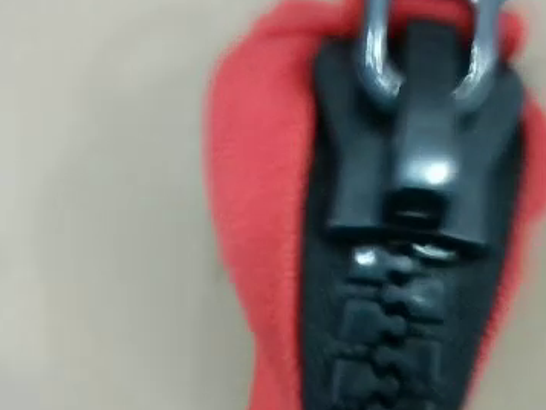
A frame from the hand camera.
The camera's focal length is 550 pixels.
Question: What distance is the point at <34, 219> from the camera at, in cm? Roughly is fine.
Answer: 20 cm.

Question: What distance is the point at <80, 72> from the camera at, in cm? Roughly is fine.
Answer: 18 cm.

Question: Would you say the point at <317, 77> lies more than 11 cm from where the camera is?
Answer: No.

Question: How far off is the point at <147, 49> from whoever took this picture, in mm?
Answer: 179 mm.

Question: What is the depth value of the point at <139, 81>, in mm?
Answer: 183 mm.

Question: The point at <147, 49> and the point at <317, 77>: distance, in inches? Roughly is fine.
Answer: 4 in.

